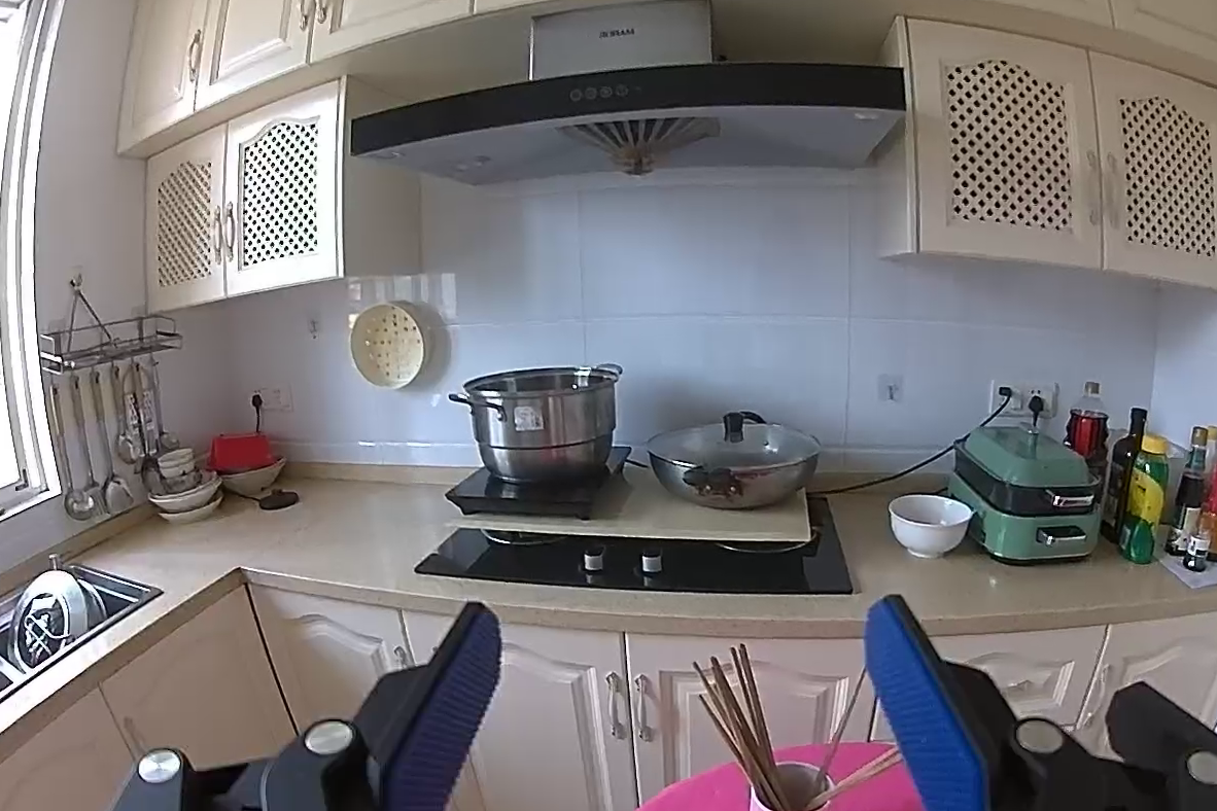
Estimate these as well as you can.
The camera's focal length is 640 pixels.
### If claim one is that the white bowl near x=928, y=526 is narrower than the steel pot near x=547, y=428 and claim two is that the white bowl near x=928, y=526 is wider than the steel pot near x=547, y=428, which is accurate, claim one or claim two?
claim one

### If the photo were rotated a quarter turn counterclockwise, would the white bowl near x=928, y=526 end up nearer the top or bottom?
top

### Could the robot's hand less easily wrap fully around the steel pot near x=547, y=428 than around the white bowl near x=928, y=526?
yes

